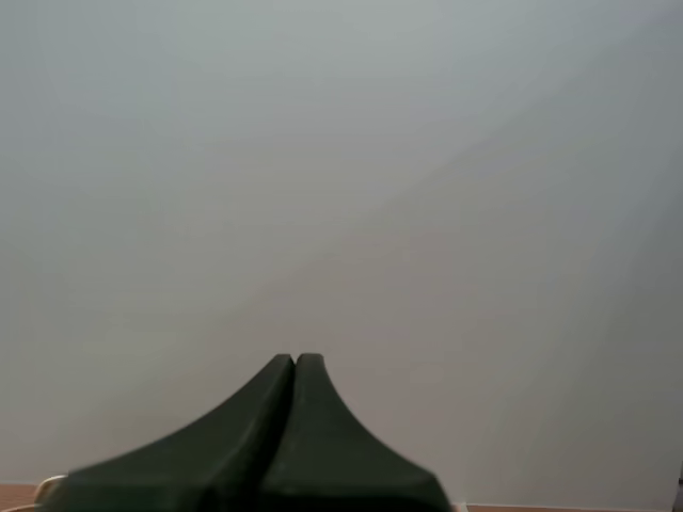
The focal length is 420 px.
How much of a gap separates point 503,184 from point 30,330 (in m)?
0.540

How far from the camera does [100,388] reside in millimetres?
478

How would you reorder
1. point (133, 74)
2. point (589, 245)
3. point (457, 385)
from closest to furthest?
point (133, 74), point (589, 245), point (457, 385)

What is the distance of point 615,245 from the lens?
429mm

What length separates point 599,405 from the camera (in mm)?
474

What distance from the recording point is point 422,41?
384 millimetres

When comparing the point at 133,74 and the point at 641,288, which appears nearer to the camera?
the point at 133,74

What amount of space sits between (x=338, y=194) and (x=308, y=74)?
0.117 m

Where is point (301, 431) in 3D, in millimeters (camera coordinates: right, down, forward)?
(-7, 29, 71)

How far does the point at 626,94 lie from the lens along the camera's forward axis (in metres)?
0.396

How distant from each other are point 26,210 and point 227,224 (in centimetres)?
21.3

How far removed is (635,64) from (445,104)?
7.23 inches

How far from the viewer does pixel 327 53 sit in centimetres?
38.7

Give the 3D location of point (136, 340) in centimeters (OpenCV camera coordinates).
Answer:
(-23.4, 9.1, 46.3)

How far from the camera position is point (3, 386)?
1.576ft

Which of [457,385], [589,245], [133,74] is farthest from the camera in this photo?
[457,385]

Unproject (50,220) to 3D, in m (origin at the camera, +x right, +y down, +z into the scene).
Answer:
(-0.308, -0.042, 0.430)

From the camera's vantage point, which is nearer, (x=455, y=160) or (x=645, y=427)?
(x=455, y=160)

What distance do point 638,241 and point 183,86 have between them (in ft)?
1.596

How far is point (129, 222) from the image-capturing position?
428 millimetres

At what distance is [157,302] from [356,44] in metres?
0.336

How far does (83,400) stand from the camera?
1.583 feet

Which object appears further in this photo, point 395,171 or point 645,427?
point 645,427
